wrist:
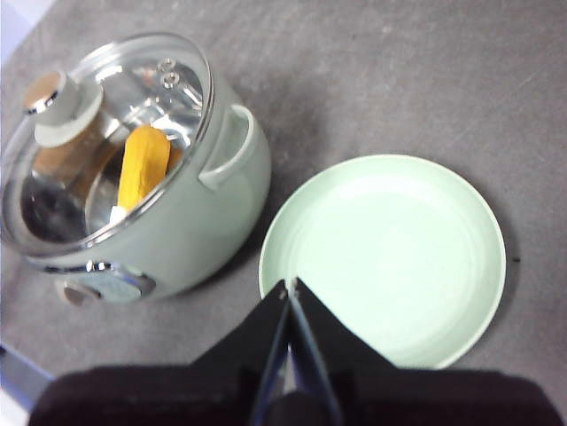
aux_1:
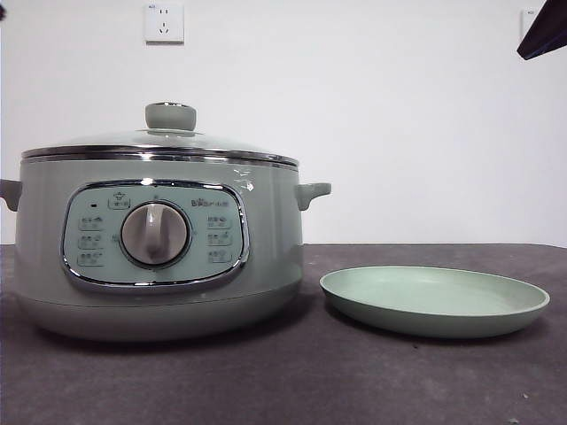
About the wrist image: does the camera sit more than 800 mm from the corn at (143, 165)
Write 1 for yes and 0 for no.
0
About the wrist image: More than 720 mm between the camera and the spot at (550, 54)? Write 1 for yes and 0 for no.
0
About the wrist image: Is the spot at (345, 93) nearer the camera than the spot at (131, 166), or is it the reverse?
spot at (131, 166)
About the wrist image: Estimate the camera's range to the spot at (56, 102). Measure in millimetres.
363
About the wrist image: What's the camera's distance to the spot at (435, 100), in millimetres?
412
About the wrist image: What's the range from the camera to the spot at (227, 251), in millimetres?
379
